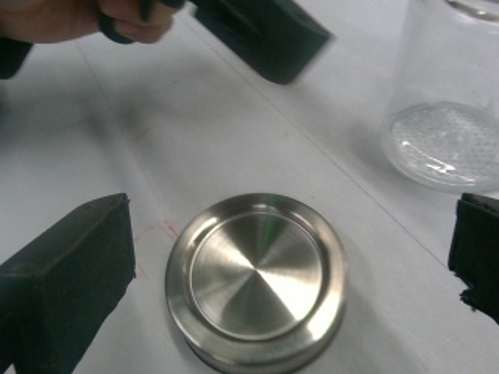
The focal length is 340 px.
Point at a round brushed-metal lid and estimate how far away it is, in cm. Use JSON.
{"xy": [256, 267], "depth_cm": 13.3}
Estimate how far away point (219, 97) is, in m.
0.23
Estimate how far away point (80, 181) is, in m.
0.20
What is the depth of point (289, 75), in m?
0.11
